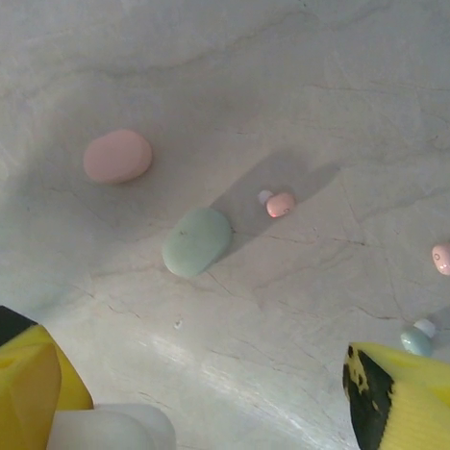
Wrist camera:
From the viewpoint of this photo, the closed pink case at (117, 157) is 32.0 cm away.
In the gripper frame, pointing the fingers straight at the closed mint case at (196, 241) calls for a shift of 0.1 cm left and 7.0 cm down.
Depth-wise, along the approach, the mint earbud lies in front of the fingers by 12.3 cm.
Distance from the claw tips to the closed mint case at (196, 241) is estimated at 19.8 cm.
